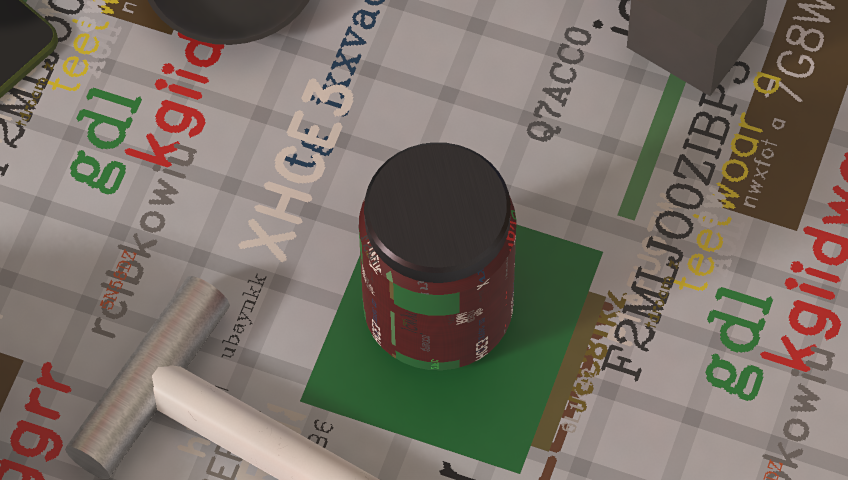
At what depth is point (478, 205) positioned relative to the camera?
1.591m

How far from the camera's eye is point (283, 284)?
5.581 ft

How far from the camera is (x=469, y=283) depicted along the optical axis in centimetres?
159.3

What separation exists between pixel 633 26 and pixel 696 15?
0.043 metres

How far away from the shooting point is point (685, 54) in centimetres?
172.8

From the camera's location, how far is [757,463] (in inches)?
65.14

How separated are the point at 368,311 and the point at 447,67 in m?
0.164

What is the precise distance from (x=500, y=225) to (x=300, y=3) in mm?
231

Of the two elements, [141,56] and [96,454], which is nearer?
[96,454]

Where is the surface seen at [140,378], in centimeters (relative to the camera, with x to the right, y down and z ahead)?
(-14.2, 6.9, 164.9)

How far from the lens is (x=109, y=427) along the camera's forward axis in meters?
1.637

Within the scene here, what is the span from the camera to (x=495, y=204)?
159.1 centimetres

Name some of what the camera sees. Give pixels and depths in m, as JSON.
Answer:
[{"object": "jar", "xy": [437, 256], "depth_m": 1.579}]

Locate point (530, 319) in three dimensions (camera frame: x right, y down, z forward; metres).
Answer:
(0.055, 0.041, 1.691)

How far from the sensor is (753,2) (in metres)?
1.718

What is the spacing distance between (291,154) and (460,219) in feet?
0.572

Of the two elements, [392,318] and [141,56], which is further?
[141,56]
